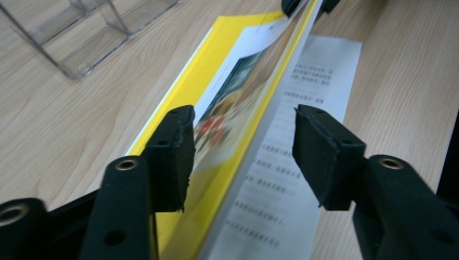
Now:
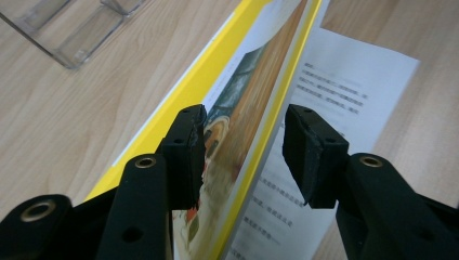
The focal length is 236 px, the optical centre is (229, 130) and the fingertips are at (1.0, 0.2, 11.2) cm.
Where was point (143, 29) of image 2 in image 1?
[145, 48]
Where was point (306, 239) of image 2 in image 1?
[305, 239]
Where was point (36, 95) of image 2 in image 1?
[33, 103]
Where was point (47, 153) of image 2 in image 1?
[39, 157]
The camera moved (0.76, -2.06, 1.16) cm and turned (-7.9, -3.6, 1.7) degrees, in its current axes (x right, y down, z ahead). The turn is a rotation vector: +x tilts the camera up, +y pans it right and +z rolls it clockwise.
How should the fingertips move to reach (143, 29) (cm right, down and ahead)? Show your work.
Same point in image 1: (145, 48)
Lens distortion: small
Corrected for the turn = (145, 48) rotated by (7.9, 3.6, -1.7) degrees = (154, 14)
Shift in y = 14 − 29 = -15 px
Pixels from centre = 14 − 130 = -116 px
Depth = (focal length × move down − pixels from centre × move ahead) ÷ shift = (236 × (-2.06) − (-116) × 1.16) ÷ (-15) = (-486.16 − (-134.56)) ÷ (-15) = -351.6 ÷ (-15) = 23.4 cm
Right of the camera = (x − centre x) × depth ÷ focal length = (143 − 229) × 23.4 ÷ 236 = -8.5 cm
Down from the camera = (y − centre y) × depth ÷ focal length = (29 − 130) × 23.4 ÷ 236 = -10.0 cm
From the fingertips = (right, down, depth) − fingertips = (-8.5, -10.0, 23.4) − (1.0, 0.2, 11.2) = (-9.5, -10.2, 12.2) cm
Between the fingers? no
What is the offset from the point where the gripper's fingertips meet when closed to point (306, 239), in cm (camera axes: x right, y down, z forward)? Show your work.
Same point in image 1: (305, 239)
Lens distortion: small
Corrected for the turn = (305, 239) rotated by (7.9, 3.6, -1.7) degrees = (320, 201)
Shift in y = 201 − 239 = -38 px
Pixels from centre = 201 − 130 = 71 px
Depth = (focal length × move down − pixels from centre × move ahead) ÷ shift = (236 × (-2.06) − 71 × 1.16) ÷ (-38) = (-486.16 − 82.36) ÷ (-38) = -568.52 ÷ (-38) = 15.0 cm
Right of the camera = (x − centre x) × depth ÷ focal length = (306 − 229) × 15.0 ÷ 236 = 4.9 cm
Down from the camera = (y − centre y) × depth ÷ focal length = (239 − 130) × 15.0 ÷ 236 = 6.9 cm
From the fingertips = (right, down, depth) − fingertips = (4.9, 6.9, 15.0) − (1.0, 0.2, 11.2) = (3.9, 6.7, 3.8) cm
Between the fingers? no
